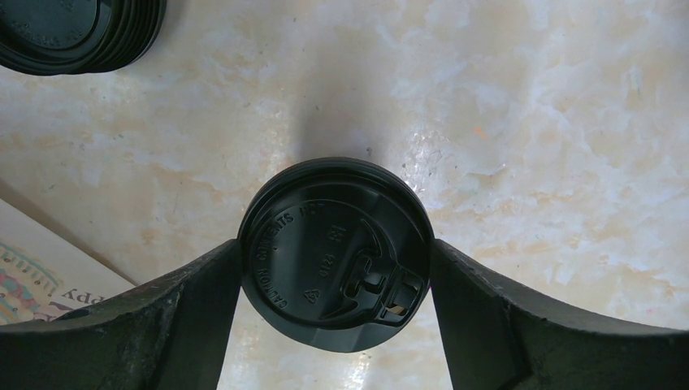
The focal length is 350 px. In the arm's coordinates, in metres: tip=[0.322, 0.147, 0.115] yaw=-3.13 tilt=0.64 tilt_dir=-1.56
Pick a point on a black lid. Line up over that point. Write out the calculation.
Black lid: at (335, 231)
Where the gripper would land: (335, 245)
Offset right in the image: about 0.000 m
Offset up in the image: about 0.008 m
Image right, in the arm's axes = (cos(yaw), sin(yaw)) = (cos(-3.13), sin(-3.13)) = (-1.000, -0.012)
Image up, in the arm's axes = (-sin(yaw), cos(yaw)) = (0.012, -1.000)
Move = offset right * image right + offset up * image up = 0.000 * (-1.000, -0.012) + 0.008 * (0.012, -1.000) = (0.000, -0.008) m
Goal = tip + move = (0.322, 0.147) + (0.000, -0.008) = (0.322, 0.139) m
Length of the move = sqrt(0.000^2 + (-0.008)^2) = 0.008 m
Lined up before moving (within 0.02 m)? 0.008 < 0.02, so yes
